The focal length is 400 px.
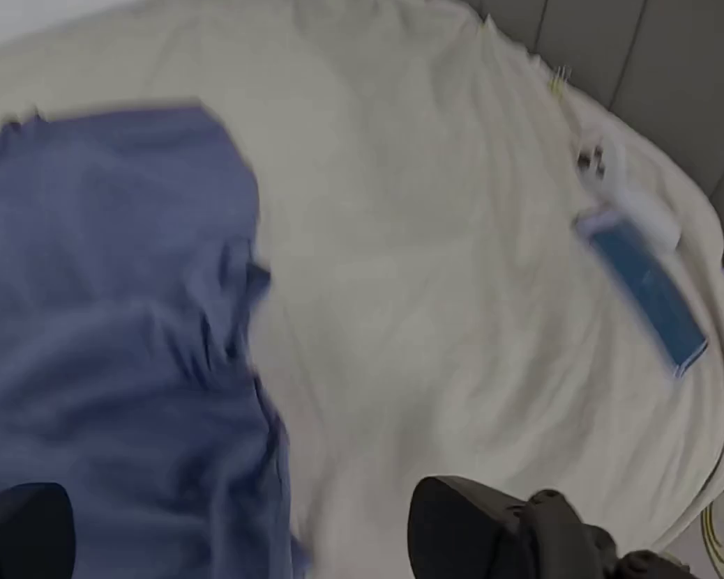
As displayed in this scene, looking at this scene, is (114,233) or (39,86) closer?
(114,233)

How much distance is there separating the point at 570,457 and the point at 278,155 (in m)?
0.290

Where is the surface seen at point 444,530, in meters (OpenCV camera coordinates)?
(0.025, 0.061, 0.092)

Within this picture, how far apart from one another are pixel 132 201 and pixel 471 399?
0.877ft

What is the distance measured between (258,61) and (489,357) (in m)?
0.395

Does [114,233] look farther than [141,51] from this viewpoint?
No

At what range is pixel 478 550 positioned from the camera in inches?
3.03

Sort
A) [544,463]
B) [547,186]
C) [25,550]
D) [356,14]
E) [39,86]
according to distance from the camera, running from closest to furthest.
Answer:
1. [25,550]
2. [544,463]
3. [547,186]
4. [39,86]
5. [356,14]

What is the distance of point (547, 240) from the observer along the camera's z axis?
29.1 cm

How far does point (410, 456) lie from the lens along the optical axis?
0.186 m

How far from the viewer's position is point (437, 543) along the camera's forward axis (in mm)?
92

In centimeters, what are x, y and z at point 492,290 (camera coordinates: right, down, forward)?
(8.5, 0.0, 25.4)

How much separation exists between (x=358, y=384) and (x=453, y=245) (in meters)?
0.122

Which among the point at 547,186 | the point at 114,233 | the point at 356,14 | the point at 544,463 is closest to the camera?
the point at 544,463

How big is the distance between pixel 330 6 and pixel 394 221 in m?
0.551

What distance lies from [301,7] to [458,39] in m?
0.275

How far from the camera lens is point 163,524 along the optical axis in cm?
13.8

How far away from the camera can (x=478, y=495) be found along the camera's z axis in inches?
3.51

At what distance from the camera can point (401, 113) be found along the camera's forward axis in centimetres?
35.8

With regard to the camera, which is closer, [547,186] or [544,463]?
[544,463]

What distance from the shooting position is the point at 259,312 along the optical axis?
0.217 meters

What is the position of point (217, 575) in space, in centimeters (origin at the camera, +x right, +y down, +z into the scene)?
(-5.3, 12.4, 13.3)

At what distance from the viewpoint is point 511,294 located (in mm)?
255
